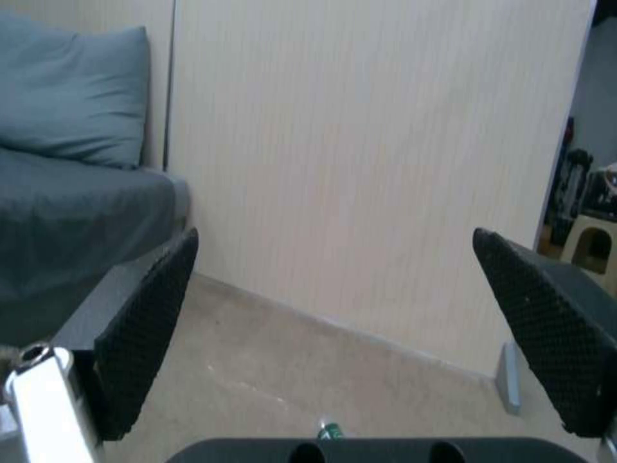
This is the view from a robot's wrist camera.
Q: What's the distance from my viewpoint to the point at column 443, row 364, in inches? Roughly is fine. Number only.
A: 40
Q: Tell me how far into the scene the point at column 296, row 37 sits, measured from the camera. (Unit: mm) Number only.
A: 1022
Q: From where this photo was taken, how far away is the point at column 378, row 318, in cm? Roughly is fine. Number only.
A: 108
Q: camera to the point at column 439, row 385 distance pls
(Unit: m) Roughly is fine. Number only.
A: 0.92
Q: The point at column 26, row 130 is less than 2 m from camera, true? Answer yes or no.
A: yes
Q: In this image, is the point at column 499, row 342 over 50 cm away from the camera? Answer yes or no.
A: yes
